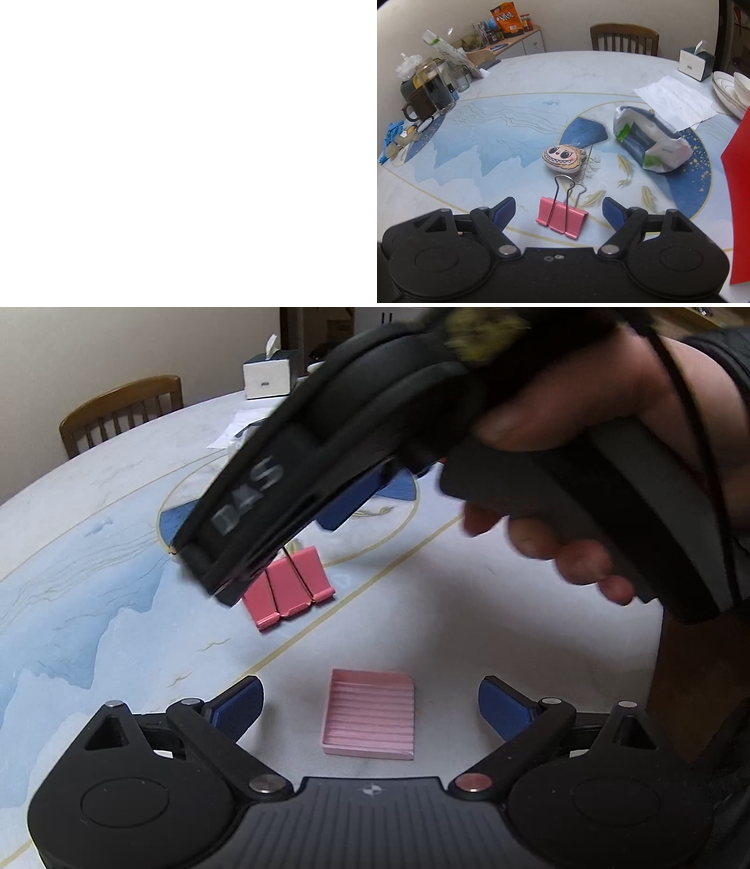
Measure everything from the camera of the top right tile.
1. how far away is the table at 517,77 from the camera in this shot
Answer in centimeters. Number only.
46.8
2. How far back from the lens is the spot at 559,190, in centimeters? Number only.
21.7
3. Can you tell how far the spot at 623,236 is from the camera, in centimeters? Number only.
6.5
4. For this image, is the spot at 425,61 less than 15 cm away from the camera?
no
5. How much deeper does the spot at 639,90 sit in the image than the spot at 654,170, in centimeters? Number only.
12.6
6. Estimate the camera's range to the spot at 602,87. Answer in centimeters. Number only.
35.5
